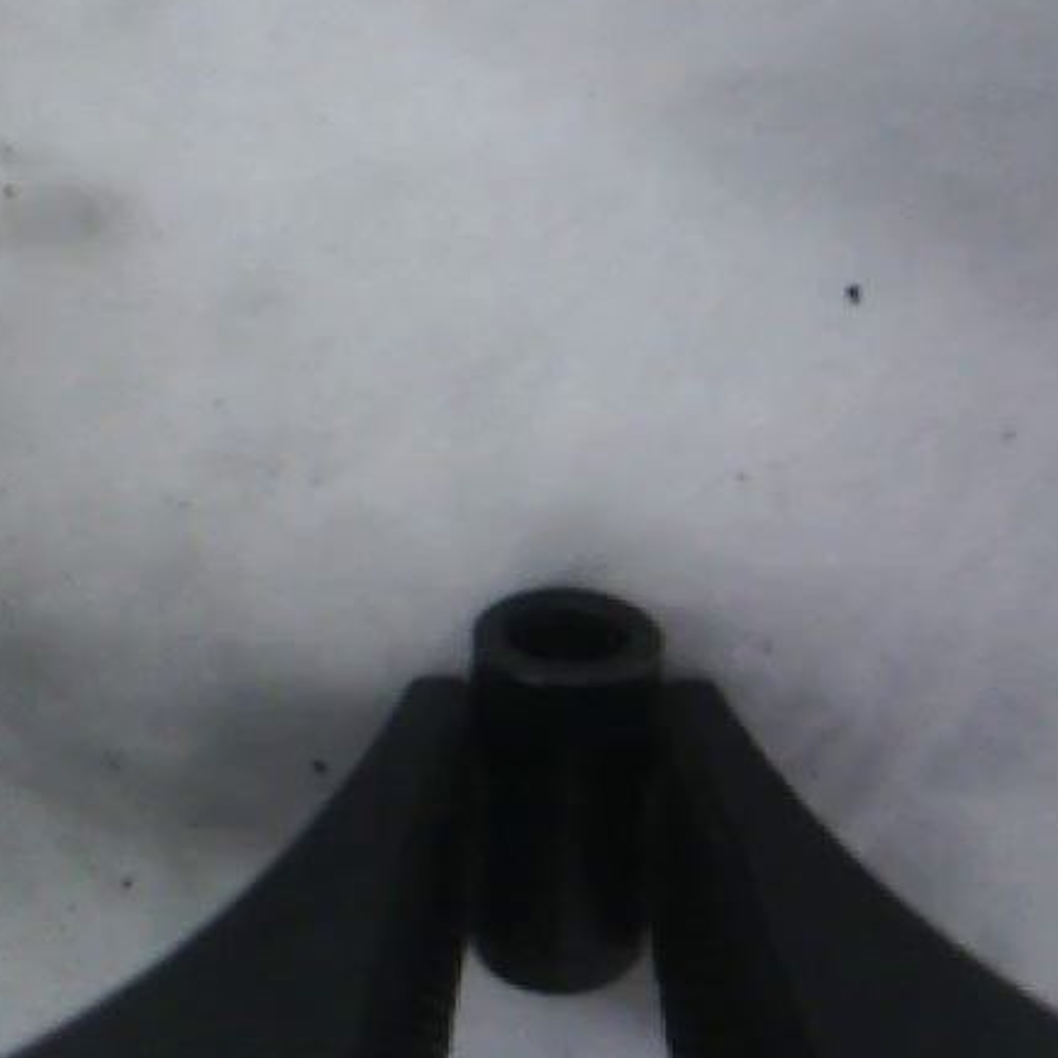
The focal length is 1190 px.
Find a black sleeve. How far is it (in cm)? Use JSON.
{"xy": [564, 761], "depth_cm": 10.4}
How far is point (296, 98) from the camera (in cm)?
10.7
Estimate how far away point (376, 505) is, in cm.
11.8
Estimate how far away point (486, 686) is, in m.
0.105
